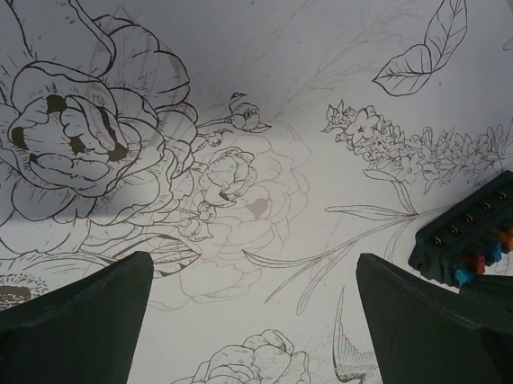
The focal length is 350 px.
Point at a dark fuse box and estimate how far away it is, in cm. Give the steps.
Position in the image: (500, 216)
Endpoints: (457, 204), (496, 260)
Span in pixels = √((496 − 457)² + (260 − 204)²) = 68 px
True span ≈ 4.9 cm
Distance = focal length × true span / span in pixels = 350 × 4.9 / 68 = 25.2 cm
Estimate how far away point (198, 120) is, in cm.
15.9
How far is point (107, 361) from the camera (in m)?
0.107
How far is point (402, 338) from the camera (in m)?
0.104
